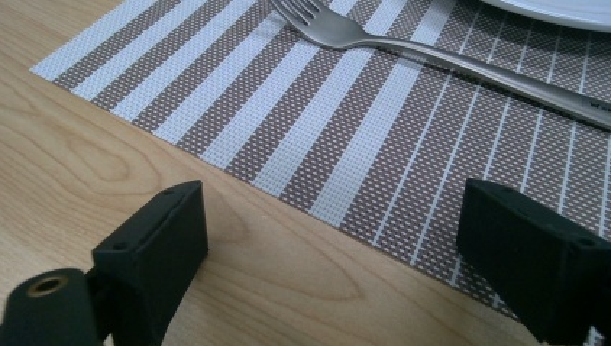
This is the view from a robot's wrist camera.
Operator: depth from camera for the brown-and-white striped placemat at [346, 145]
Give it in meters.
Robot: around 0.120 m
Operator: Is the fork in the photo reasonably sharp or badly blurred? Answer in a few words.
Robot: Reasonably sharp.
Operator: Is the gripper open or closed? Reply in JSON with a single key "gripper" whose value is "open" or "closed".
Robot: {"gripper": "open"}
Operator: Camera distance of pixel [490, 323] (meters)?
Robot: around 0.090 m
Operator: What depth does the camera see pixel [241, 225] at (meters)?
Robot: around 0.105 m
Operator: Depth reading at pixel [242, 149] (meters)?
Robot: around 0.119 m
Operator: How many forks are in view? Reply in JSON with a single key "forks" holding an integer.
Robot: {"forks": 1}
